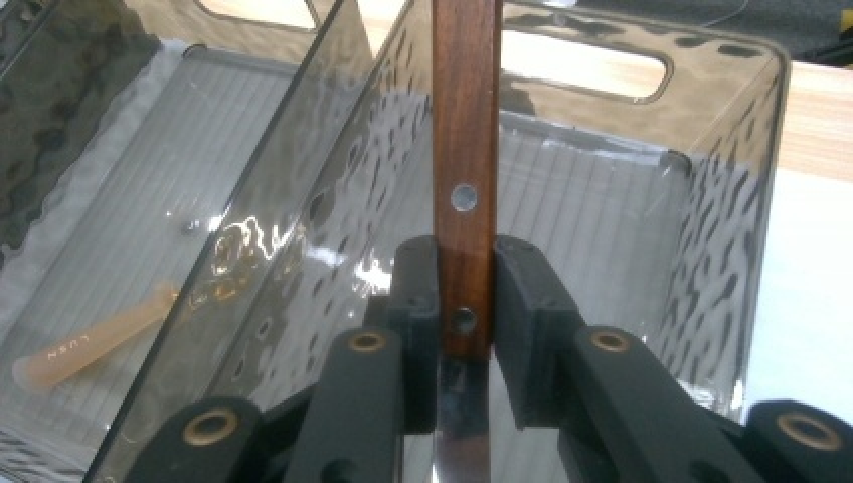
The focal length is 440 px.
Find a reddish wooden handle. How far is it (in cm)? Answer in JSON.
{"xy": [459, 240], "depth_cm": 8.4}
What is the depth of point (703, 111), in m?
0.20
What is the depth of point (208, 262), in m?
0.16
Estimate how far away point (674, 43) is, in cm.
17.9
